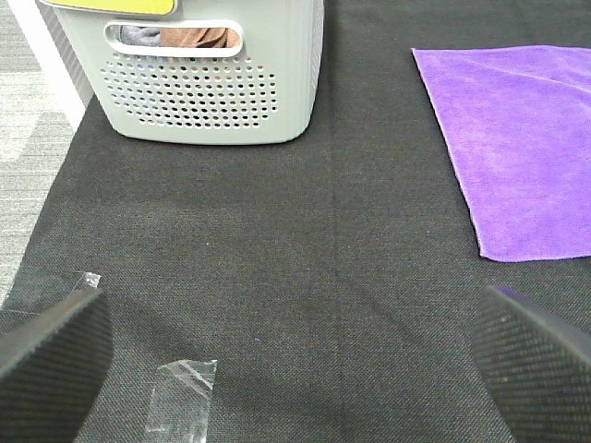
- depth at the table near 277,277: 404 millimetres
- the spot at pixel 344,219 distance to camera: 443 millimetres
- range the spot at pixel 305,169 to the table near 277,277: 134 millimetres
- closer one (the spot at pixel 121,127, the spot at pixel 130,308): the spot at pixel 130,308
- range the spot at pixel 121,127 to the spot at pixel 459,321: 386 millimetres
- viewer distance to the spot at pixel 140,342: 367 millimetres
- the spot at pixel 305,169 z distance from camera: 486 millimetres
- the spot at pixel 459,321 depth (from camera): 374 millimetres
